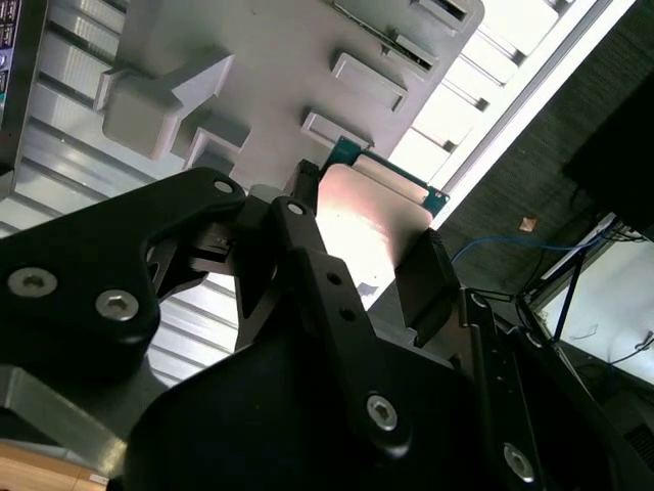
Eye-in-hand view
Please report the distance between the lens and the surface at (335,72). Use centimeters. 28.6
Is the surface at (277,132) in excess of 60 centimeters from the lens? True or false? False.
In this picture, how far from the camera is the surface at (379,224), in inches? 5.9
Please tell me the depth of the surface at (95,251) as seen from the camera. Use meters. 0.072
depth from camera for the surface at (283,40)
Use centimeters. 28.6
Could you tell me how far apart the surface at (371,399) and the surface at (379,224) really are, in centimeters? 9.1
